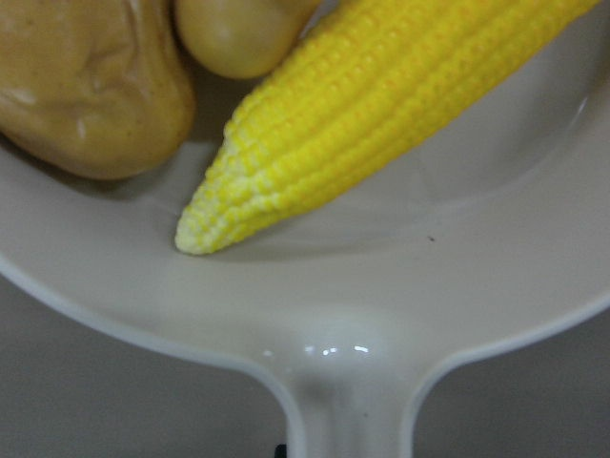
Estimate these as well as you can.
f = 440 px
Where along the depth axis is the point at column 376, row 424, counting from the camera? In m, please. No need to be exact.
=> 0.11
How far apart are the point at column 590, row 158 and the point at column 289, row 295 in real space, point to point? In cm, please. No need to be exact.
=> 12
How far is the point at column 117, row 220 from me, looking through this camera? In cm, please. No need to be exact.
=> 14
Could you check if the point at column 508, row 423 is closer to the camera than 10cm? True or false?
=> false
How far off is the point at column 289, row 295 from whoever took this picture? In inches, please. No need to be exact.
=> 6
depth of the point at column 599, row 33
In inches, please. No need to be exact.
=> 7
